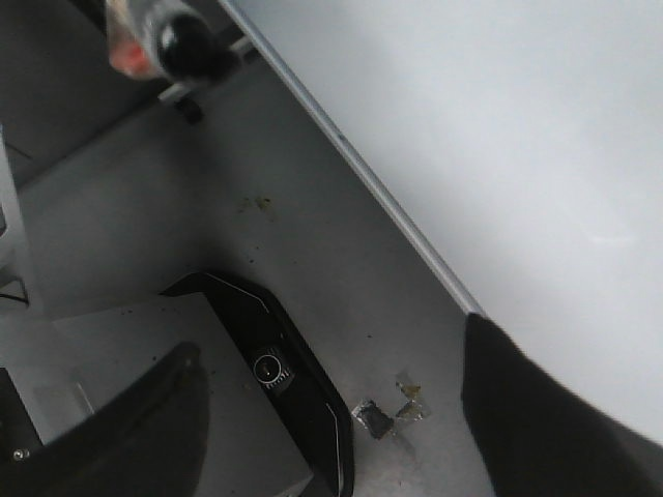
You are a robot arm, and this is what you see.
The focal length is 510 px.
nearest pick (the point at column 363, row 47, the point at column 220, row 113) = The point at column 363, row 47.
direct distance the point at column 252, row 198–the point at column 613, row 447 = 1.131 m.
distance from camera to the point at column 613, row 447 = 0.069 m.
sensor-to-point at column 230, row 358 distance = 0.861 m.
